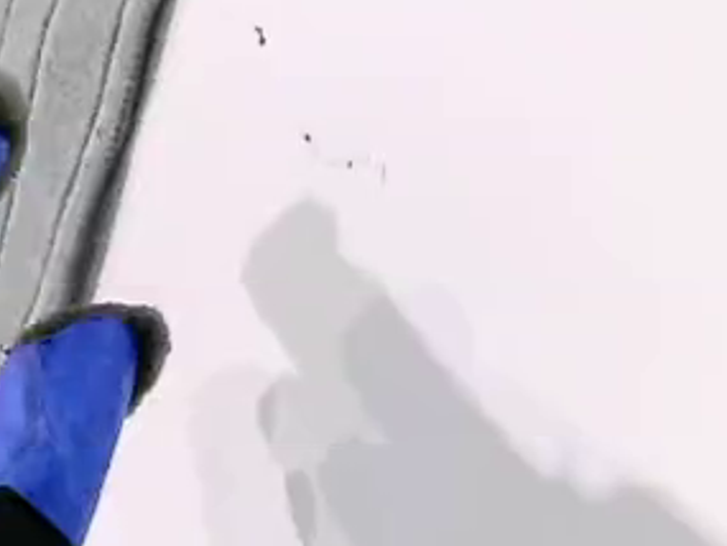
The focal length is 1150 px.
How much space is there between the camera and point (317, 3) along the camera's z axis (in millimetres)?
143

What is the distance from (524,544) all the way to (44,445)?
0.046 m

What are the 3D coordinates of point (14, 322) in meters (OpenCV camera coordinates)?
(-0.060, 0.009, 0.195)

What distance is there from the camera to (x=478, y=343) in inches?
4.70

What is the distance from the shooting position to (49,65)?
0.195 metres

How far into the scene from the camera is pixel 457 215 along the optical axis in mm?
123

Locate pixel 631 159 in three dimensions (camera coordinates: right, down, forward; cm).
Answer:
(2.4, -1.0, 10.8)

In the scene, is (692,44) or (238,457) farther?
(238,457)

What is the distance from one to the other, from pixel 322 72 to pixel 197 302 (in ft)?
0.122

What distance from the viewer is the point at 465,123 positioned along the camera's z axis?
123 millimetres

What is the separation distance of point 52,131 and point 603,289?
0.376ft

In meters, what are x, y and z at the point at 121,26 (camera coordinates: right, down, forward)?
(-0.038, -0.039, 0.178)

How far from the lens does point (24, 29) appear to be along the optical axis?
0.669 feet

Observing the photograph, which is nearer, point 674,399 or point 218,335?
point 674,399

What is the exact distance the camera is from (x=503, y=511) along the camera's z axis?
11.5 centimetres

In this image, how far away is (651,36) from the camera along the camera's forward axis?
108mm

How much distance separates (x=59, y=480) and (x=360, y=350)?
0.132ft

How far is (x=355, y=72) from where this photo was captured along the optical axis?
0.449ft

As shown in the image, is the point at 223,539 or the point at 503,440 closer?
the point at 503,440

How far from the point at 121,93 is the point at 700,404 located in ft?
0.348
